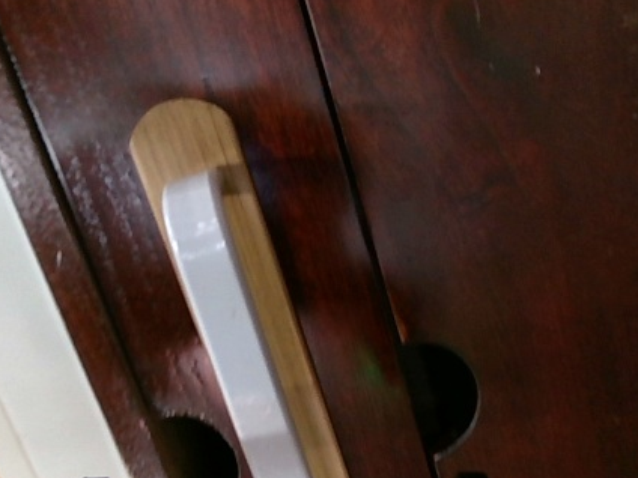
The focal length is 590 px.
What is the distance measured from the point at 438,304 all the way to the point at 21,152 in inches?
5.12

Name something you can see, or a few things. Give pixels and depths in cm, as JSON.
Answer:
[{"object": "white handle", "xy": [232, 367], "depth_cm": 14.8}]

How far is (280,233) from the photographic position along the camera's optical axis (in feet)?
0.57

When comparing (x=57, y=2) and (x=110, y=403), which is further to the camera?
(x=110, y=403)

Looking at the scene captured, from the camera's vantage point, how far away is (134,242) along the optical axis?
17.4 cm

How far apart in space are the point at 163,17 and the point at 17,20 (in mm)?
39

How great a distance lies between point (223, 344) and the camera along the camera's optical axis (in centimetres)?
14.7

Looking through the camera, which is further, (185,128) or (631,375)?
(631,375)

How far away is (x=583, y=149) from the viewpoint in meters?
0.17

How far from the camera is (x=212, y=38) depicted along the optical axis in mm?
164

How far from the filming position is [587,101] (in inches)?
6.77

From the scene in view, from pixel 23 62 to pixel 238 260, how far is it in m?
0.08

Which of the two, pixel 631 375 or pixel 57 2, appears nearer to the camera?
pixel 57 2

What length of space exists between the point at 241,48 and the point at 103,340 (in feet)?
0.32

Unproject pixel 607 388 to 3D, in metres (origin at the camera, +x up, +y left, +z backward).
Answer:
(-0.049, -0.095, -0.188)

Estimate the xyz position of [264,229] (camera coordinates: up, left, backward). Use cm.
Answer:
(0.3, 1.6, -17.1)

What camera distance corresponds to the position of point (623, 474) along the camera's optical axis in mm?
195

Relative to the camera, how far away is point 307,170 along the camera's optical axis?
17.2 cm
